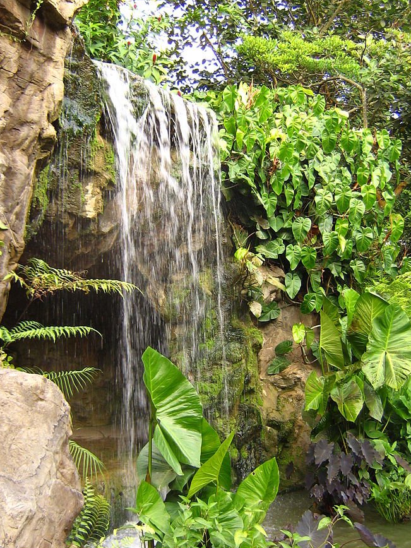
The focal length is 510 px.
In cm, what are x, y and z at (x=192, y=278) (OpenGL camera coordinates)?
(-13, -5, -520)

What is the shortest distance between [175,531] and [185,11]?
882cm

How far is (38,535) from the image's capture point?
207 cm

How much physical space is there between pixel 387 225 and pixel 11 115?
549cm

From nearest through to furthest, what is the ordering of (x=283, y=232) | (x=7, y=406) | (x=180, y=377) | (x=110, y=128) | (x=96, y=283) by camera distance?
1. (x=7, y=406)
2. (x=180, y=377)
3. (x=96, y=283)
4. (x=110, y=128)
5. (x=283, y=232)

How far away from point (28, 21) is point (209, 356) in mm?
3283

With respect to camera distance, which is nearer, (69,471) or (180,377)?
(69,471)

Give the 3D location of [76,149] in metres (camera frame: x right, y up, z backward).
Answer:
(-1.10, 1.07, -4.35)

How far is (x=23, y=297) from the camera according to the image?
5.28m

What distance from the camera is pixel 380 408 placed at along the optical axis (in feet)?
13.4

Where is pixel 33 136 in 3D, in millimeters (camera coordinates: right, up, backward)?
(-1249, 1003, -3695)

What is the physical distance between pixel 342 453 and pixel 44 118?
340cm

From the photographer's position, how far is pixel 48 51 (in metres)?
3.85

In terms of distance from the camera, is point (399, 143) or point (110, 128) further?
point (399, 143)

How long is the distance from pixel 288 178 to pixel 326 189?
49 centimetres

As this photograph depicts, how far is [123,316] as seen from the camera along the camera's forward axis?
18.8 feet

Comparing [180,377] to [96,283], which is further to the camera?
[96,283]

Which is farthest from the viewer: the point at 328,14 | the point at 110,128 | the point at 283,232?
the point at 328,14

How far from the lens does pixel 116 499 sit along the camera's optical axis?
4516mm

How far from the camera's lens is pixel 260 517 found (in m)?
2.83

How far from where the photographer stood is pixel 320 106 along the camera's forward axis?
6175mm

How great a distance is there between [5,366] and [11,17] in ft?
7.87

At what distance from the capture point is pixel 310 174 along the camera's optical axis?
581 cm
